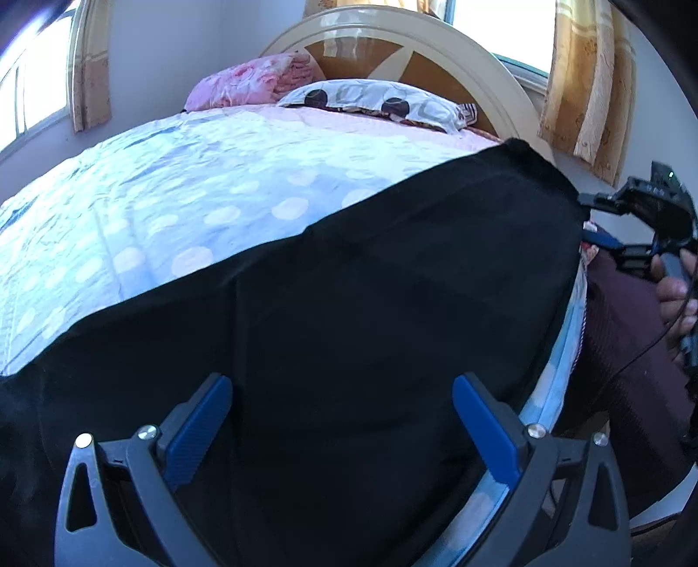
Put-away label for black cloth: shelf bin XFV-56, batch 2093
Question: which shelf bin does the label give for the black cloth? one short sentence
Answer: The label gives shelf bin XFV-56.

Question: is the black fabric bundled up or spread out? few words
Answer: Spread out

Question: Looking at this photo, what's the depth of pixel [298, 203]? (Unit: centimetres)
Answer: 21.2 cm

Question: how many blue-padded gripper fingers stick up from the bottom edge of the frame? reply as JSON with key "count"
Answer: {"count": 2}

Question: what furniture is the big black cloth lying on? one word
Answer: Bed

Question: I'm wondering how far pixel [298, 203] is from the spot at [349, 305]. (Unit: centimetres)
Answer: 12.3 cm

Question: At what distance from the camera does the spot at [349, 305] appear? (Unit: centimetres)
Answer: 13.1 cm

